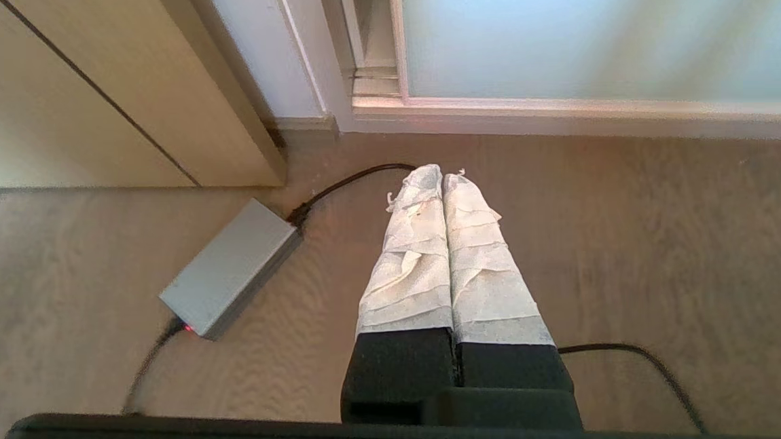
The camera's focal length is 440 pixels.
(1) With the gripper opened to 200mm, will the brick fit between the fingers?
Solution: Yep
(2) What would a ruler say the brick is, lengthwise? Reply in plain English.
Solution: Probably 207mm.
